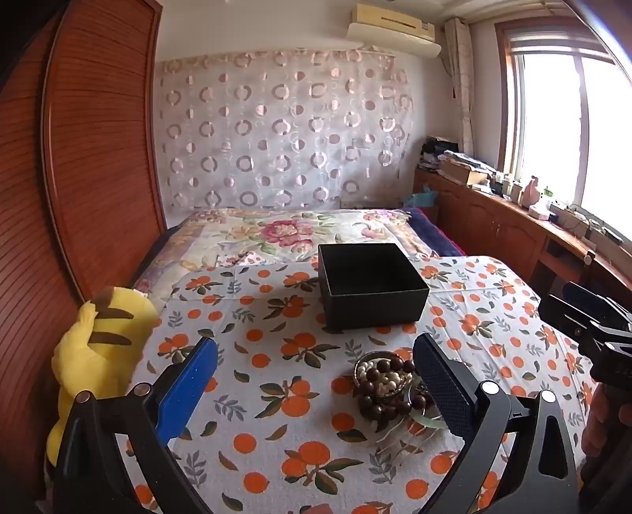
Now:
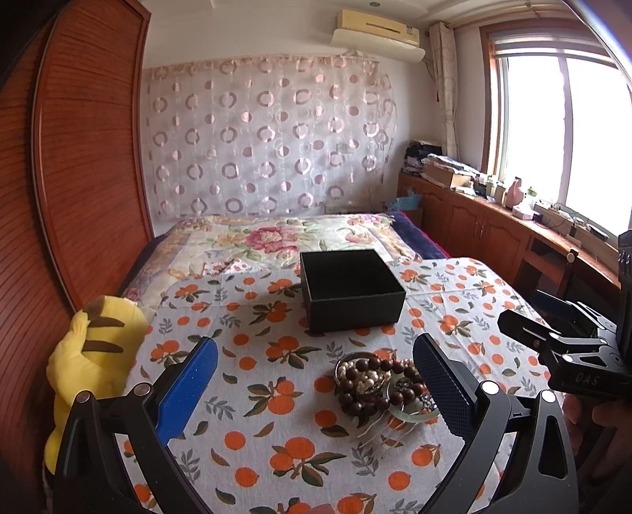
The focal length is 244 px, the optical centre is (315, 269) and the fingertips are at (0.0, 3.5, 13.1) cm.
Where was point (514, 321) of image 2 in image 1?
[557, 307]
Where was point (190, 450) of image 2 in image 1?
[196, 451]
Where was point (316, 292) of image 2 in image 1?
[335, 287]
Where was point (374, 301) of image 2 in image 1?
[395, 298]
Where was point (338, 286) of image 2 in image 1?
[358, 281]
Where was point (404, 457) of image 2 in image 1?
[423, 464]
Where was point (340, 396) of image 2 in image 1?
[359, 398]
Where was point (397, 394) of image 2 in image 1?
[419, 397]
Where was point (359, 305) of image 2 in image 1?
[381, 301]
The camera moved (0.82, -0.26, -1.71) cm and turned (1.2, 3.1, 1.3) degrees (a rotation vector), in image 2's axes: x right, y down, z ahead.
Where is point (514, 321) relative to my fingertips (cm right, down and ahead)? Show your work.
In image 1: (557, 307)
Lens distortion: too large to triangulate
Estimated depth ≈ 12.5 cm
Right of the camera ≈ 13.9 cm
Down from the camera ≈ 3.6 cm
From the fingertips = (right, down, depth) - fingertips = (13.9, 3.6, 12.5) - (0.0, 3.5, 13.1) = (13.9, 0.1, -0.6) cm
Would closing now pinch that exact spot? no
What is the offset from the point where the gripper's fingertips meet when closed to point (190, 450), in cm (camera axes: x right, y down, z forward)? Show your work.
In image 1: (196, 451)
Lens distortion: significant, but it mostly cancels in the depth
Corrected for the turn = (196, 451) rotated by (-1.2, -3.1, -1.3) degrees = (182, 467)
Parallax in y = 467 - 450 = 17 px
Pixels from centre = 467 - 269 = 198 px
Depth = (focal length × move down - pixels from centre × move ahead) / parallax = (244 × (-0.26) - 198 × (-1.71)) / 17 = (-63.44 - (-338.58)) / 17 = 275.14 / 17 = 16.2 cm
Right of the camera ≈ -12.0 cm
Down from the camera ≈ 17.4 cm
From the fingertips = (right, down, depth) - fingertips = (-12.0, 17.4, 16.2) - (0.0, 3.5, 13.1) = (-12.0, 13.9, 3.1) cm
Would closing now pinch that exact spot? no
